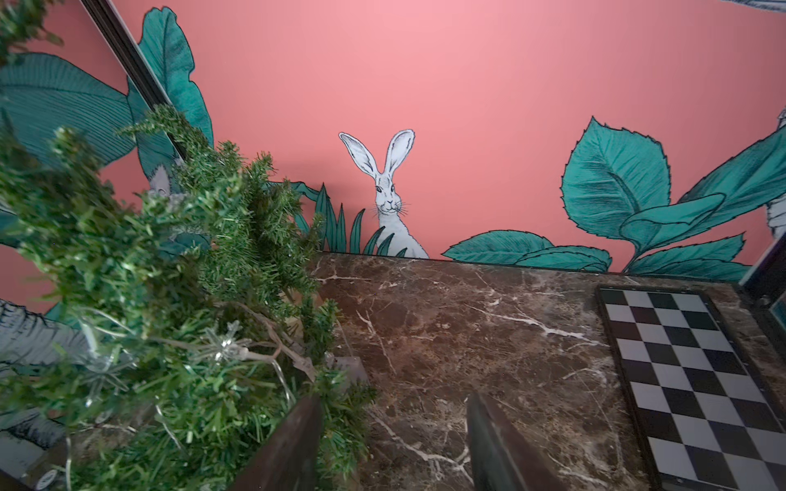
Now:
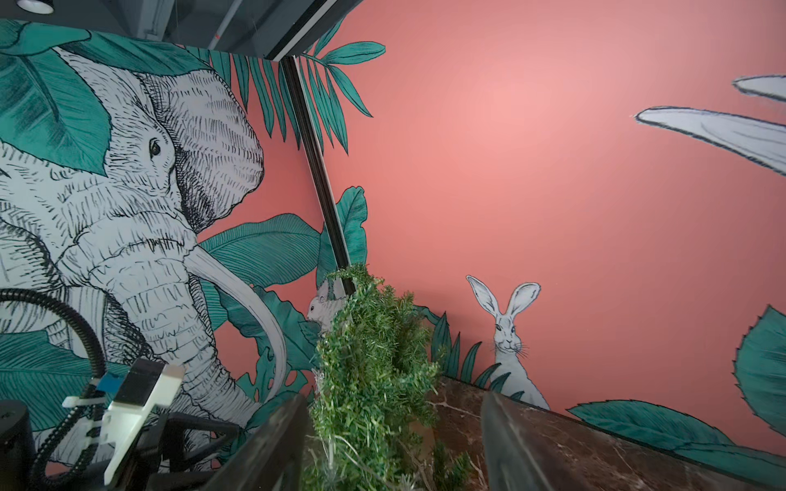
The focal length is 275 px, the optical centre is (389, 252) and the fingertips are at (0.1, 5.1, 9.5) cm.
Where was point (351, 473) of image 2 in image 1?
[143, 352]
